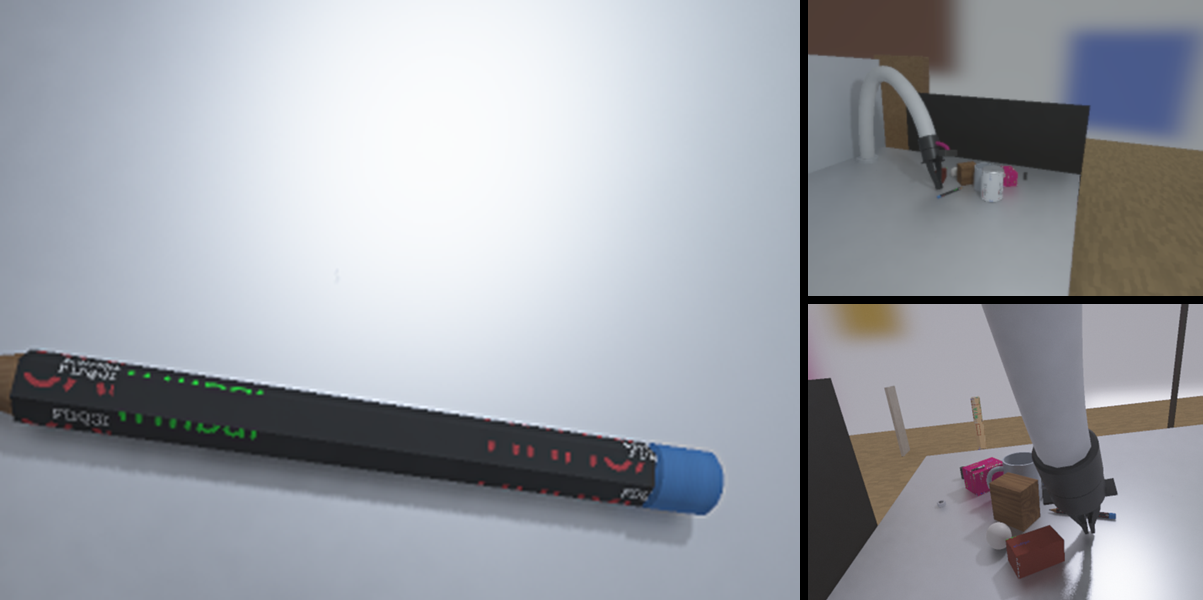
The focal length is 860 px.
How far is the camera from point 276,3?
150 millimetres

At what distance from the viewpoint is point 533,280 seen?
0.142 m

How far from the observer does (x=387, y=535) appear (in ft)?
0.408

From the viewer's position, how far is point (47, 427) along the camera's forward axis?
122 mm

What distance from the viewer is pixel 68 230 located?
131mm
